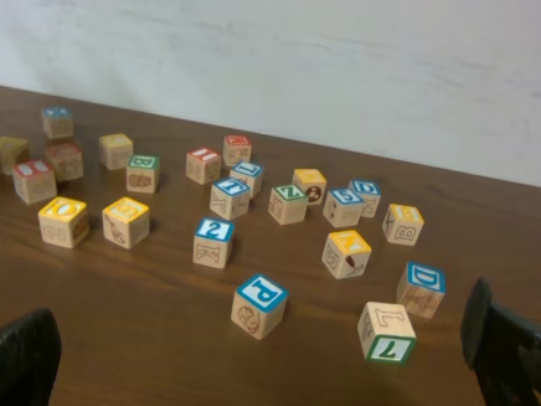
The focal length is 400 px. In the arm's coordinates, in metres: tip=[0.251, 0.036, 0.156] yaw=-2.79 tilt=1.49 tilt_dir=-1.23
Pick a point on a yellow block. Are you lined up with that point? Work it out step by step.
Yellow block: at (65, 209)
Spot straight below the gripper: below the picture
Offset right in the picture ≈ -0.155 m
Offset up in the picture ≈ 0.233 m
Picture right, in the arm's axes = (cos(yaw), sin(yaw)) = (cos(-2.79), sin(-2.79)) = (-0.939, -0.344)
Picture up, in the arm's axes = (-sin(yaw), cos(yaw)) = (0.344, -0.939)
Move = offset right × picture right + offset up × picture up = -0.155 × (-0.939, -0.344) + 0.233 × (0.344, -0.939) = (0.226, -0.165) m
Target = tip + move = (0.251, 0.036) + (0.226, -0.165) = (0.477, -0.129) m
Distance to move = √(0.226² + (-0.165)²) = 0.280 m
Lined up (within 0.02 m)? 0.280 ≥ 0.02, so no
